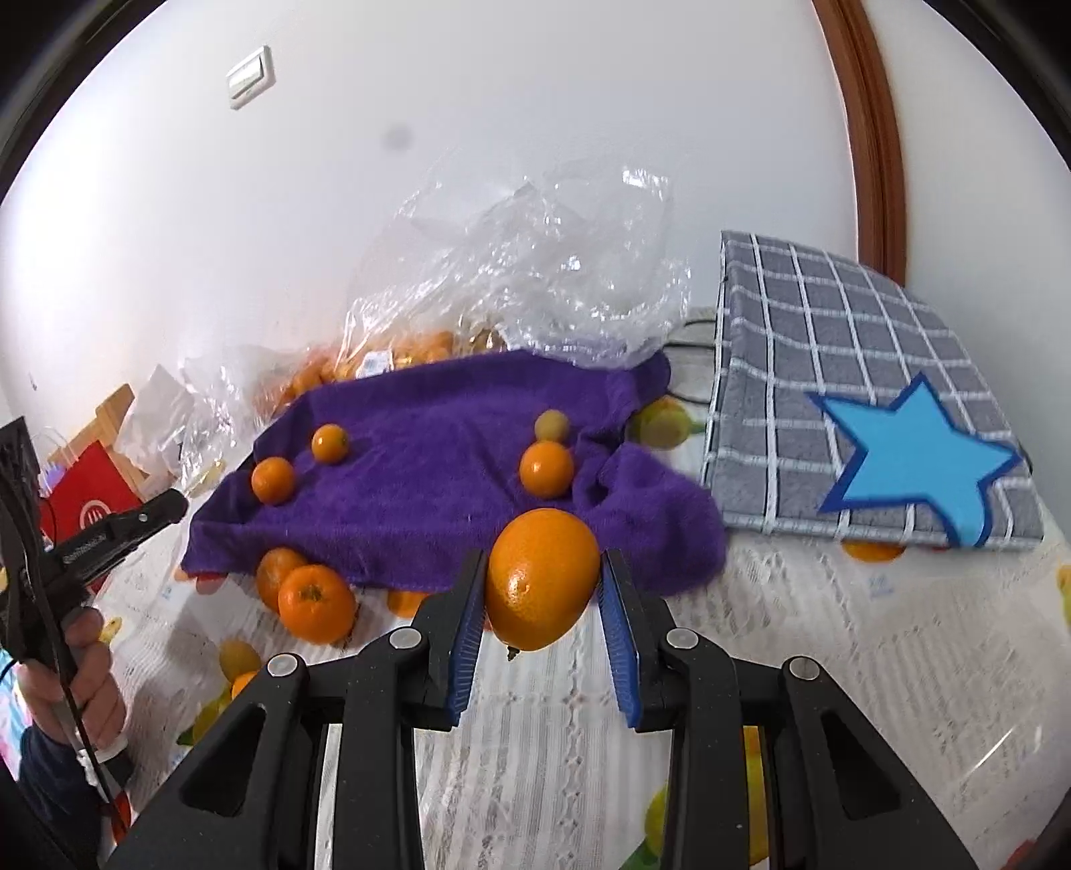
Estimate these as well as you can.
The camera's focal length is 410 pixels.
Q: If the photo is rotated 90 degrees clockwise, which ends up farther left: the blue star or the tangerine at pixel <318, 605>?
A: the tangerine
Q: If a loop walks image rows from top to bottom, which of the tangerine at pixel <318, 605> or the blue star does it hit first?
A: the blue star
Q: Placing a thin print of this photo face up on a lightbox and looking down, which side would the blue star appear on: left or right?
A: right
Q: If the camera had to face away from the tangerine at pixel <318, 605>, which way would it rotate, right or left?
A: right
Q: If a robot misplaced the blue star onto the tangerine at pixel <318, 605>'s location, which direction in the image fixes it, left or right?
A: right
